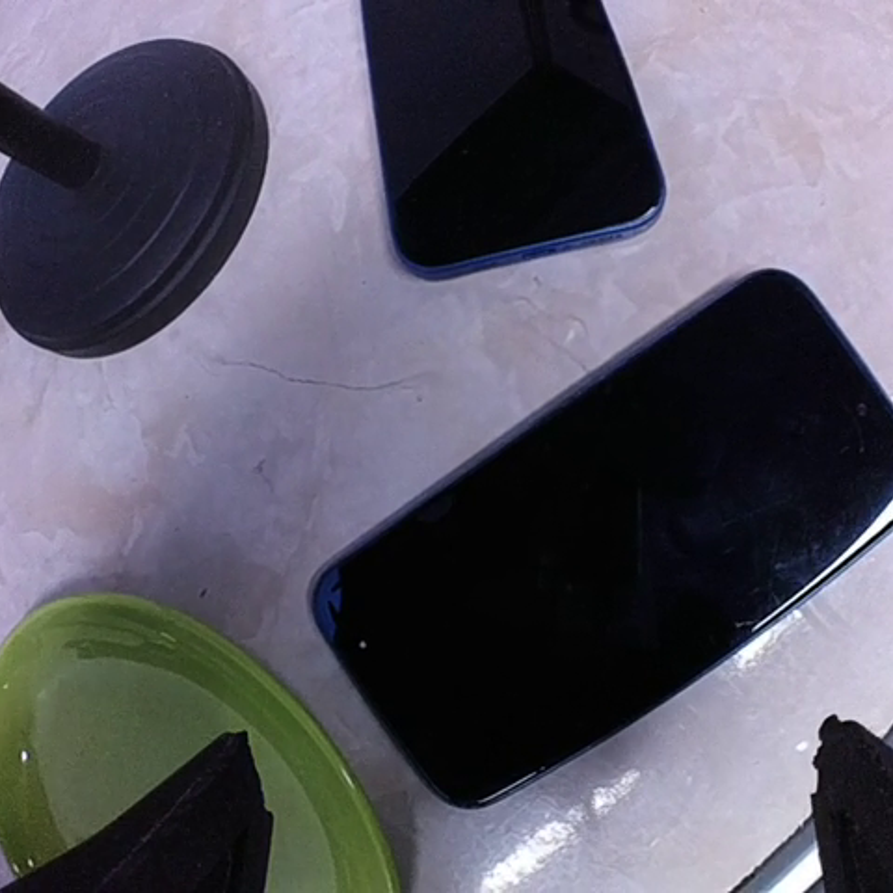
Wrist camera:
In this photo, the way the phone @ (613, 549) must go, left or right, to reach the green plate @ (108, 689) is left.
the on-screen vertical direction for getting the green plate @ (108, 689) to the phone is up
